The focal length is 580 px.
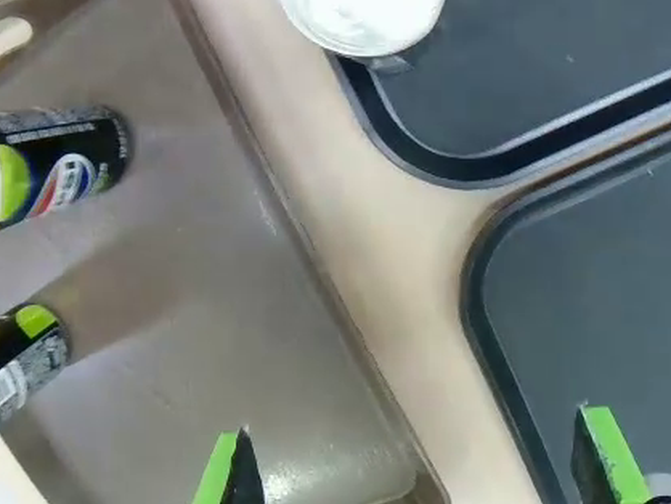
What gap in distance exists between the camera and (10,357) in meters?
0.295

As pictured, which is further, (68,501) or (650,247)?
(68,501)

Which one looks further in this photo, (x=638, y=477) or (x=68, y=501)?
(x=68, y=501)

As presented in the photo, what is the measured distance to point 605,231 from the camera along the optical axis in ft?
0.940

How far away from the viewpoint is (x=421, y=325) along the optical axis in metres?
0.320

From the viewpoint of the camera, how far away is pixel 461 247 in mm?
305

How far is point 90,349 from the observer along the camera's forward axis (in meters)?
0.355

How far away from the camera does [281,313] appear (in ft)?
1.071

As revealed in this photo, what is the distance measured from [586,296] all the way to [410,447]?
139 millimetres

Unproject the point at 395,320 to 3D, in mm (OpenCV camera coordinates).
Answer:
(33, 38, 321)

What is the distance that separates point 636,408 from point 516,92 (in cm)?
20.2

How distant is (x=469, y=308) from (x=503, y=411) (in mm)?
69

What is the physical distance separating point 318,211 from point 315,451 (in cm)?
15.2

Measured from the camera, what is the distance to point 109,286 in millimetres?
340

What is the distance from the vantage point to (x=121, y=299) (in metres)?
0.341

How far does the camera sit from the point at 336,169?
0.303 meters

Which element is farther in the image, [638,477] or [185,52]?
[185,52]

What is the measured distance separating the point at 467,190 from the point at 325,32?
15.1 cm

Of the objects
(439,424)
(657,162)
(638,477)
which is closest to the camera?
(638,477)

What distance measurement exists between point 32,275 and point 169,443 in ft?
0.470

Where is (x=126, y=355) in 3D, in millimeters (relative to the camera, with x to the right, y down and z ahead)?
(-134, 65, 352)

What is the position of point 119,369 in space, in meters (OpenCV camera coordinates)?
(-0.141, 0.075, 0.356)

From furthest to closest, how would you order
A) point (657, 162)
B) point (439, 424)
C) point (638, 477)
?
1. point (439, 424)
2. point (657, 162)
3. point (638, 477)
